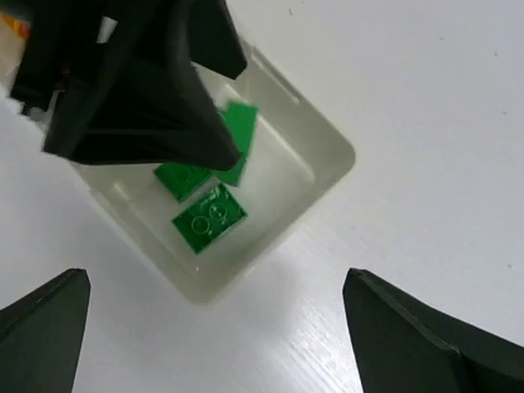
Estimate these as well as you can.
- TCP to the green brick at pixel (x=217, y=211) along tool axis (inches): 6.1
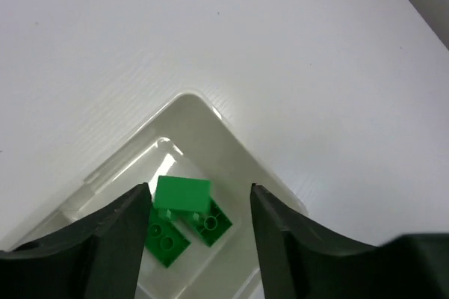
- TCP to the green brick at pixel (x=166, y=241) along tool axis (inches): 1.1
